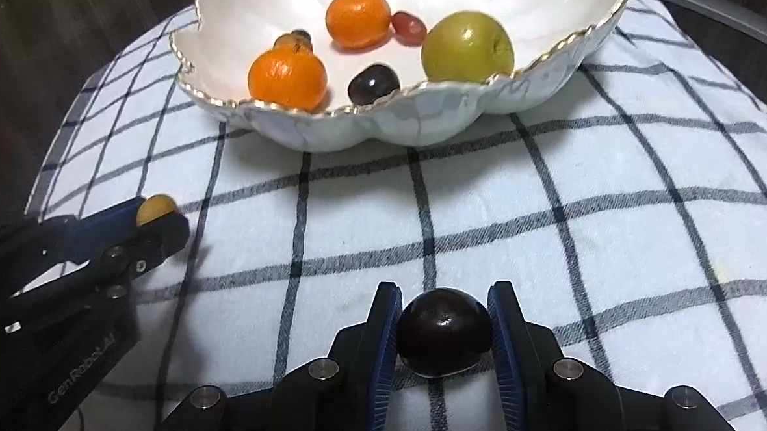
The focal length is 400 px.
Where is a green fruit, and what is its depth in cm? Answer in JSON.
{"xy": [468, 54], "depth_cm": 18.5}
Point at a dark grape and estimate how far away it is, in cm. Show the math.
Pixel: (372, 83)
Endpoints: (348, 96), (394, 73)
Size in pixels = sqrt((394 - 348)**2 + (96 - 73)**2) = 51 px
Actual size ~ 2.8 cm
Depth = focal length * actual size / size in pixels = 400 * 2.8 / 51 = 22.0 cm
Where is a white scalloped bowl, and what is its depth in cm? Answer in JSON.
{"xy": [522, 101], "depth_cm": 17.5}
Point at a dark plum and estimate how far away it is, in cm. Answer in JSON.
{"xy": [443, 340], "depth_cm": 10.4}
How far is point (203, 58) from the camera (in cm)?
20.6
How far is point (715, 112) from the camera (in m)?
0.200
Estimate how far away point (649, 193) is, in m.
0.176
